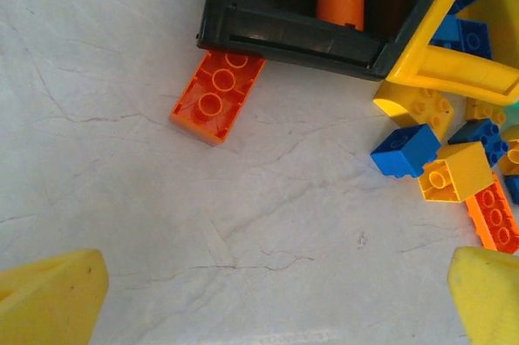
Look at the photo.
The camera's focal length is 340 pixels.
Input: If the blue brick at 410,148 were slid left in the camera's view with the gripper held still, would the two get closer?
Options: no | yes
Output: yes
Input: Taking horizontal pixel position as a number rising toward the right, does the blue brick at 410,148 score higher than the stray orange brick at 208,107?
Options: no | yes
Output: yes
